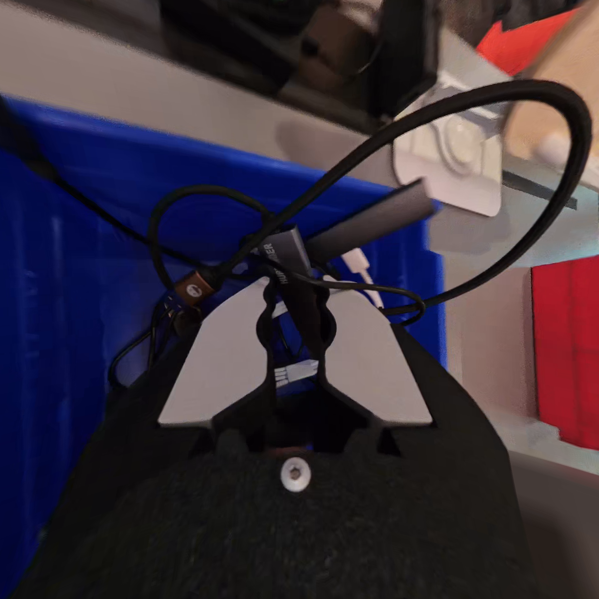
| pixel (35,88) depth | 150 mm |
| camera depth of pixel (156,504) | 45 mm |
| depth order pixel (212,198) vs pixel (524,140) - farther | Pixel (524,140) |
| pixel (524,140) → pixel (411,438) length | 229 mm |
